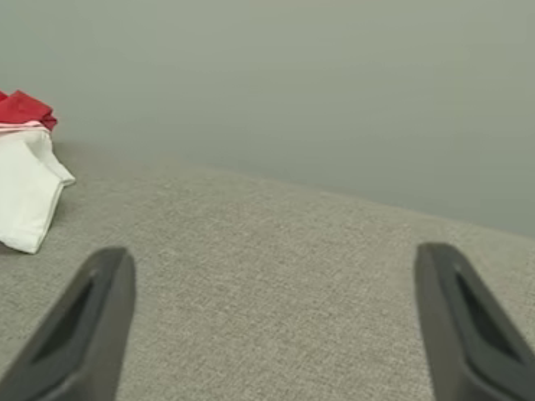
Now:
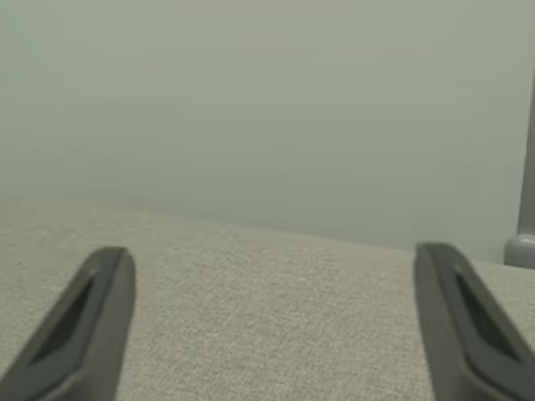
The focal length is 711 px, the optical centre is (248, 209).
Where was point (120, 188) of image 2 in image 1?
[226, 149]
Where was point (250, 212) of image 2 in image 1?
[361, 184]
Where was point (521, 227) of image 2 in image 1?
out of view
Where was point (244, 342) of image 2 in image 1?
[380, 333]
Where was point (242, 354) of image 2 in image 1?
[379, 346]
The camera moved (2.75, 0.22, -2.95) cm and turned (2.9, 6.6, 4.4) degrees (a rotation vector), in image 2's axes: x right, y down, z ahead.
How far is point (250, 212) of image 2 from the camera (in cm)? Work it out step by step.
Match in image 1: (361, 184)
Lens distortion: small
With the camera's turn undone = (361, 184) rotated by (-2.9, -6.6, -4.4) degrees = (277, 215)
Shift in x = 277 - 250 = 27 px
Pixels from centre = 277 - 248 = 29 px
Depth = (focal length * move right - pixels from centre * move ahead) / shift = (711 * 2.75 - 29 * (-2.95)) / 27 = (1955.25 - (-85.55)) / 27 = 2040.8 / 27 = 75.6 cm
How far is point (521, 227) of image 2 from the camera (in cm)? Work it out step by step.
Match in image 1: out of view, so can't triangulate
Depth ≈ 66.4 cm
